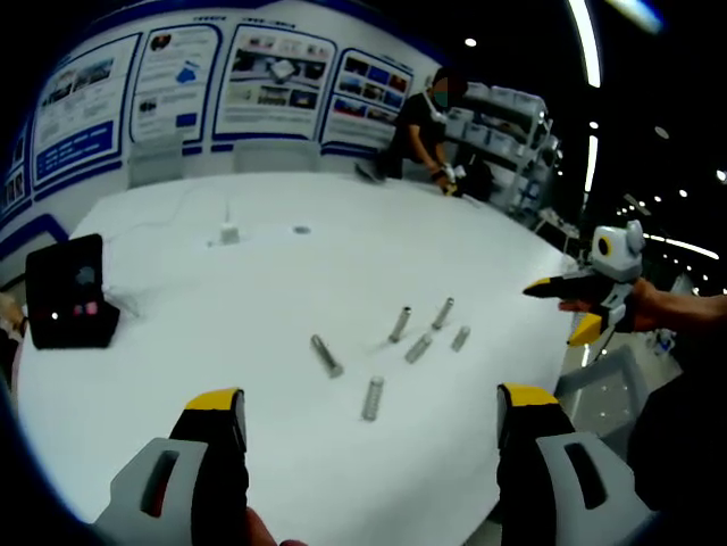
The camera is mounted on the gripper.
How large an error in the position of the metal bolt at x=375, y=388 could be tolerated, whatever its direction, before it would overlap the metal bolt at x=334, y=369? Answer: 3cm.
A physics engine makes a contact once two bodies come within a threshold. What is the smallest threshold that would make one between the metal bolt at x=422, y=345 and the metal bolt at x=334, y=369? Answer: 9cm.
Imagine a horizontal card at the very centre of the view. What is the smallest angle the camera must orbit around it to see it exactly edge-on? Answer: 33 deg.
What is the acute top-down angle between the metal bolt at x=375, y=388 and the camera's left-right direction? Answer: 78 deg.
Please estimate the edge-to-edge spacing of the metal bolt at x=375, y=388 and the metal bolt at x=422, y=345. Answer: 5cm.
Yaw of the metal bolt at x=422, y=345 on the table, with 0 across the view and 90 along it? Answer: 47 deg.
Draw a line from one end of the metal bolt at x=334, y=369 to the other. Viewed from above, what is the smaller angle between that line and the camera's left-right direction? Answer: 52 deg.
